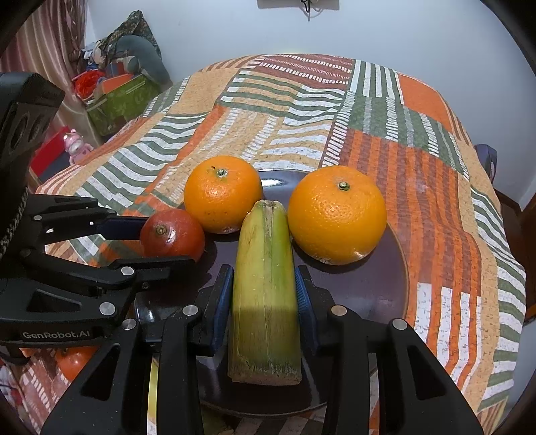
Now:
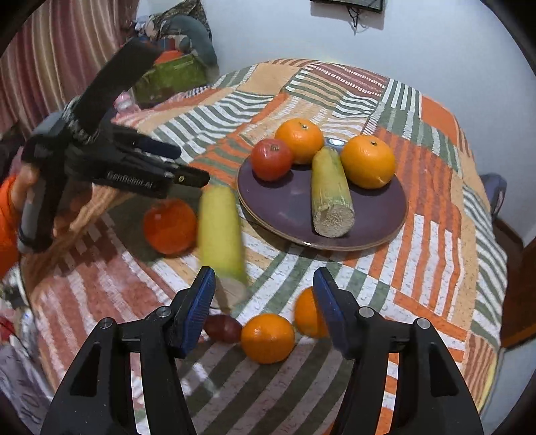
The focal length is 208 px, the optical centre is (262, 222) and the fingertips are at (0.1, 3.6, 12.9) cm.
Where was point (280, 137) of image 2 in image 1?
[186, 199]
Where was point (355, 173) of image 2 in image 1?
[314, 245]
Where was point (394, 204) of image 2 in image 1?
[387, 281]
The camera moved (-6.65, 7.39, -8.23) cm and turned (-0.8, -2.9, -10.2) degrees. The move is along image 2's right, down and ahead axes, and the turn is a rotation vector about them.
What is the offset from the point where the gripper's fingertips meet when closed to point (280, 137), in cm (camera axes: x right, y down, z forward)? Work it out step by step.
Same point in image 1: (186, 199)
Lens distortion: small
Without the rotation = (186, 199) rotated by (0.8, 2.9, 10.2) degrees = (203, 184)
Disparity in x = 203 − 280 = -77 px
Pixels from centre = 203 − 262 = -59 px
Depth = (focal length × move right − pixels from centre × move ahead) ÷ disparity = (208 × (-6.65) − (-59) × (-8.23)) ÷ (-77) = (-1383.2 − 485.57) ÷ (-77) = -1868.77 ÷ (-77) = 24.3 cm
Right of the camera ≈ 2.3 cm
Down from the camera ≈ -10.6 cm
From the fingertips = (right, down, depth) − fingertips = (2.3, -10.6, 24.3) − (0.1, 3.6, 12.9) = (2.2, -14.2, 11.4) cm
Would the fingertips close on that exact spot? no
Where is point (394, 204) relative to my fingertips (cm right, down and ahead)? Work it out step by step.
Same point in image 1: (387, 281)
Lens distortion: too large to triangulate
Estimated depth ≈ 19.0 cm
Right of the camera ≈ 14.2 cm
Down from the camera ≈ -1.9 cm
From the fingertips = (right, down, depth) − fingertips = (14.2, -1.9, 19.0) − (0.1, 3.6, 12.9) = (14.1, -5.5, 6.1) cm
Would the fingertips close on that exact spot? no
